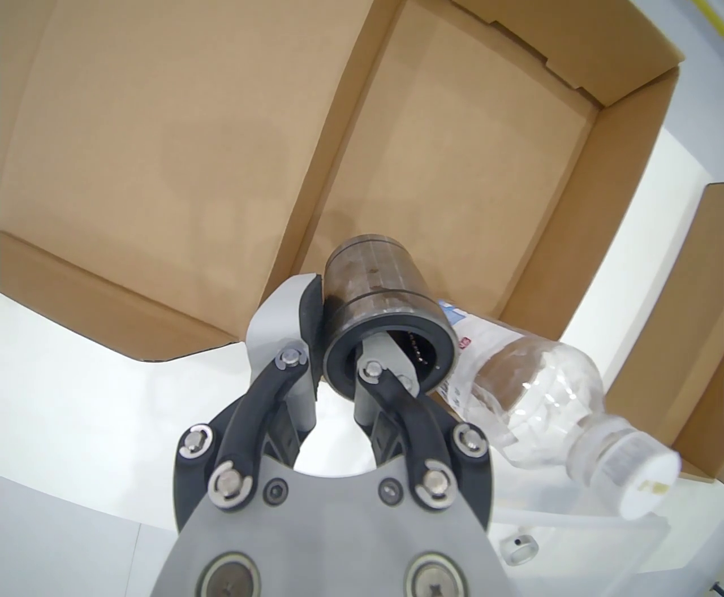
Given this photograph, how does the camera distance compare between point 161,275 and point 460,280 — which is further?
point 460,280

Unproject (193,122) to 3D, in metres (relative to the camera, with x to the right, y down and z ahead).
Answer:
(-0.086, -0.104, 0.150)

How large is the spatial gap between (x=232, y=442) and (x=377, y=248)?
0.11 meters

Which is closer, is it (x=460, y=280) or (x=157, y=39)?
(x=157, y=39)

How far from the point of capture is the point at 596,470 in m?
0.09

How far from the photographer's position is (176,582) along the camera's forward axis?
4.5cm

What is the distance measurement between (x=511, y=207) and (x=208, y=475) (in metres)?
0.28

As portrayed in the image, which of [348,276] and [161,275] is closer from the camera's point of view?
[348,276]

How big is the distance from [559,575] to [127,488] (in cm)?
65.2

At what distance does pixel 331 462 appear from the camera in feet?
0.92

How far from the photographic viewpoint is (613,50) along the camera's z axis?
169 millimetres

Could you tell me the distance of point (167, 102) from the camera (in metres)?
0.15

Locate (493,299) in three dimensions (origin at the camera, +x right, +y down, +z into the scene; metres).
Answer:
(0.144, -0.002, 0.255)

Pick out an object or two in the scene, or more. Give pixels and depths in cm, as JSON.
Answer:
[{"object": "dark metal cylinder", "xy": [376, 294], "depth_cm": 11.0}]

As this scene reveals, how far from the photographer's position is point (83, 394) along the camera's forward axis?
23.6cm

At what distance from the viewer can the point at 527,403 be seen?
0.11 m

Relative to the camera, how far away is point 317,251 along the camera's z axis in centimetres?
22.7

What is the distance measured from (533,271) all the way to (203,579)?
28.9 centimetres
